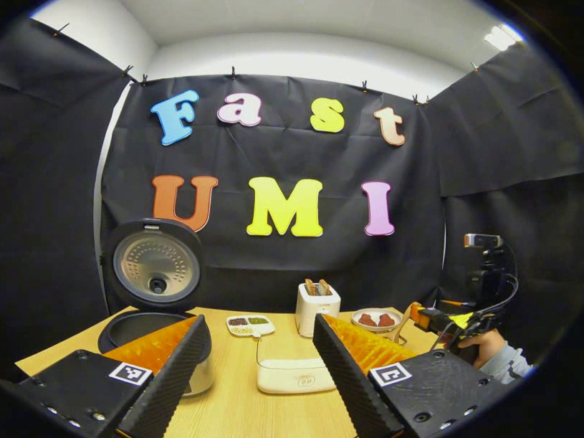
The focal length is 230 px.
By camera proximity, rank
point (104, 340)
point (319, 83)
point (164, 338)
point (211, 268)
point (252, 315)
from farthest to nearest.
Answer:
point (319, 83), point (211, 268), point (252, 315), point (104, 340), point (164, 338)

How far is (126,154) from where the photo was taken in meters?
0.919

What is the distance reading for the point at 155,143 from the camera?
3.169ft

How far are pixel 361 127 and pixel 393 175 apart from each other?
0.355 metres

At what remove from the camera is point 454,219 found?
42.12 inches

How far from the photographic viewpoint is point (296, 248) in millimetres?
1051

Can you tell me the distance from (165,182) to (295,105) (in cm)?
82.5

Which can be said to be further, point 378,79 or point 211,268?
point 378,79

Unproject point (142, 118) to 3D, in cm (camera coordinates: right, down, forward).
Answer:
(-80.2, -63.7, 94.8)

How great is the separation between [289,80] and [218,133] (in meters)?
0.575

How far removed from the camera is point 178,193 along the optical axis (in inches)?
38.56

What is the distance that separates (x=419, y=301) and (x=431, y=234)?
1.450ft

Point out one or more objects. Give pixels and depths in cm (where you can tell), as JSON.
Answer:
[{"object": "white lidded box", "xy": [293, 368], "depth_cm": 46.4}, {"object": "wooden desk", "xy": [241, 411]}, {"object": "white toaster", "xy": [317, 308], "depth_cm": 65.7}, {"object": "plate", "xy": [377, 319], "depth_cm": 78.9}, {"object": "small divided dish", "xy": [250, 325], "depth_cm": 71.5}, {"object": "rice cooker", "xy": [154, 296], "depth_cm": 42.9}]

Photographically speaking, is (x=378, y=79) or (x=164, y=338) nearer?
(x=164, y=338)

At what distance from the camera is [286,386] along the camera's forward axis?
37.2 centimetres

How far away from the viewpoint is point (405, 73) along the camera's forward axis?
1319 mm

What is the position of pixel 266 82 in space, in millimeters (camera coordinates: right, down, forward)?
(-126, -887, 1093)

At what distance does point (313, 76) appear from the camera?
1.172 m
